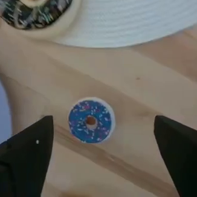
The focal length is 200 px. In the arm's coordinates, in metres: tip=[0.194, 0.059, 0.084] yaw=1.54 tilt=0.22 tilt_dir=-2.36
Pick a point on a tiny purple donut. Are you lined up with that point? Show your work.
Tiny purple donut: pixel (90, 121)
Spot straight below the gripper: (111, 88)
Gap right in the picture ≈ -0.020 m
Gap up in the picture ≈ -0.032 m
Picture right, in the arm's axes = (cos(yaw), sin(yaw)) = (cos(1.54), sin(1.54)) = (0.031, 1.000)
Picture up, in the arm's axes = (-sin(yaw), cos(yaw)) = (-1.000, 0.031)
Move = gap right × picture right + gap up × picture up = -0.020 × (0.031, 1.000) + (-0.032) × (-1.000, 0.031) = (0.031, -0.021) m
New position = tip + move = (0.194, 0.059) + (0.031, -0.021) = (0.225, 0.038) m
Distance to move = √(0.031² + (-0.021)²) = 0.037 m
Lined up (within 0.02 m)? 0.037 ≥ 0.02, so no
